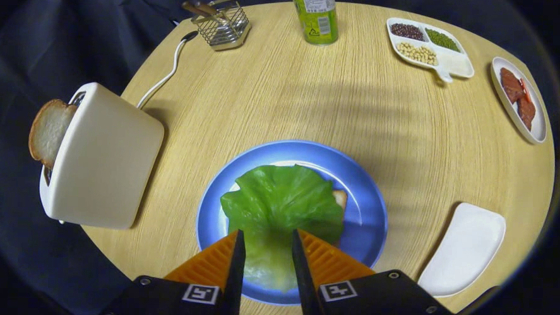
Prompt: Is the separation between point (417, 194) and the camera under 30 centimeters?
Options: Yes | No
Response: Yes

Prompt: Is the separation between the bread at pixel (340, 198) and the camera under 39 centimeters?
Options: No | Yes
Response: Yes

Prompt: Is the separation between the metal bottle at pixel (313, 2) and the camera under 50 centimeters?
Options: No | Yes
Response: Yes

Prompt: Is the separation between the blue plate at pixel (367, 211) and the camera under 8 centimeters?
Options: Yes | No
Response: No

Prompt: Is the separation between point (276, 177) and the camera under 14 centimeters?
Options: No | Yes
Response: No

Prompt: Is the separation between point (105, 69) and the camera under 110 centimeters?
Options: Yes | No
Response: Yes

